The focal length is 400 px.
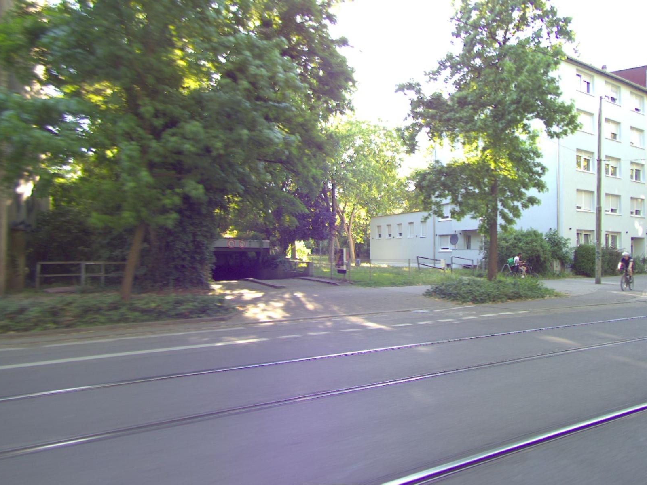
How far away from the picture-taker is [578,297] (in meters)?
13.4

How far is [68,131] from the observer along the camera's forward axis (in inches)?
326

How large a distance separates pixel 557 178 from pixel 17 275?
99.5 ft

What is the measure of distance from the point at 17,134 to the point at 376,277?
1531 centimetres

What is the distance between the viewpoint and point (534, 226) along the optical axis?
82.6 ft

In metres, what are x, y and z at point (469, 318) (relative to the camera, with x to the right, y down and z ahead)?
(3.47, 1.73, 9.29)

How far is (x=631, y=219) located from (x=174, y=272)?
117 ft

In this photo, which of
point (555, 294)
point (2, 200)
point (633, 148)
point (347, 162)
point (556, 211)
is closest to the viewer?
point (2, 200)

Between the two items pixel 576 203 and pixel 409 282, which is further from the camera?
pixel 576 203

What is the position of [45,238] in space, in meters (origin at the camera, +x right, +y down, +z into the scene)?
(-11.77, -0.18, 17.43)

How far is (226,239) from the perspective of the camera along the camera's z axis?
28662mm

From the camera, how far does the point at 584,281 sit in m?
19.9

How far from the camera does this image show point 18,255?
13.8 m

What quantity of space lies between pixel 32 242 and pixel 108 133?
1058 cm

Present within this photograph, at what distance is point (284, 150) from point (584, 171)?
89.8 feet

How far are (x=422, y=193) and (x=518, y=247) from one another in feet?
38.7

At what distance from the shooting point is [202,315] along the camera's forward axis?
32.7 feet

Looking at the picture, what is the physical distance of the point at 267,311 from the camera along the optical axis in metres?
10.9

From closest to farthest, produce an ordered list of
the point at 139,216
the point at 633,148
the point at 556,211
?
the point at 139,216 < the point at 556,211 < the point at 633,148

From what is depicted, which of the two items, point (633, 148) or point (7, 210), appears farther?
point (633, 148)

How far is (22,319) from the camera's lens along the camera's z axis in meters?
8.58

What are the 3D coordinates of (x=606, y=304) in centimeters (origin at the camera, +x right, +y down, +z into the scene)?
(839, 178, 1142)
